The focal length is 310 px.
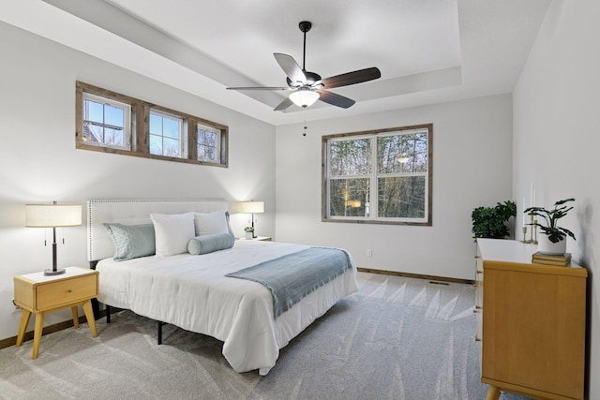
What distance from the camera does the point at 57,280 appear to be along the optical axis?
2.51 metres

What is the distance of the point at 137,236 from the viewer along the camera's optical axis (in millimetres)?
3184

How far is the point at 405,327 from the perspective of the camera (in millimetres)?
3004

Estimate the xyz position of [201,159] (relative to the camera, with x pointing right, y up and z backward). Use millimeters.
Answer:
(-1452, 592, -4555)

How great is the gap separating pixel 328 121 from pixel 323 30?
247 cm

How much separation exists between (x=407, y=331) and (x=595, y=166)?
2.06 meters

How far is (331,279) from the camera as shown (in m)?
3.18

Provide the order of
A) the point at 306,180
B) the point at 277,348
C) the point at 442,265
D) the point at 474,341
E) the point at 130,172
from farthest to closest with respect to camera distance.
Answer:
the point at 306,180 > the point at 442,265 > the point at 130,172 > the point at 474,341 > the point at 277,348

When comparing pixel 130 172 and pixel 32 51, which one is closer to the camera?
pixel 32 51

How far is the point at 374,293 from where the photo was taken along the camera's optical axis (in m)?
4.05

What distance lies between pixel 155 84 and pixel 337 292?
3.28 m

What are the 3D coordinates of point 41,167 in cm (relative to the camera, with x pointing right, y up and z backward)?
(-234, 30, -281)

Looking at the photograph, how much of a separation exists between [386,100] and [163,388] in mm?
4206

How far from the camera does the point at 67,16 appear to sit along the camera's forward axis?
247cm

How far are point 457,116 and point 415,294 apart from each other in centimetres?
259

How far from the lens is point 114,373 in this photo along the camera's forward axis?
222 cm

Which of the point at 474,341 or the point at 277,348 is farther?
the point at 474,341

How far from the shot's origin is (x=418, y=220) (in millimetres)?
4844

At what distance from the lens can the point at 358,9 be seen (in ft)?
8.91

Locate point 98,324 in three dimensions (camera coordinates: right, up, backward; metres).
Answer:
(-1.98, -1.23, -3.06)

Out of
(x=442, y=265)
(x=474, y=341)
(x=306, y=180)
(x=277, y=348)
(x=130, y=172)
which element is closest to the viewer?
(x=277, y=348)

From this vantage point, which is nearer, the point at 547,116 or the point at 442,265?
the point at 547,116

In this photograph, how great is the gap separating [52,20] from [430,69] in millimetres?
3988
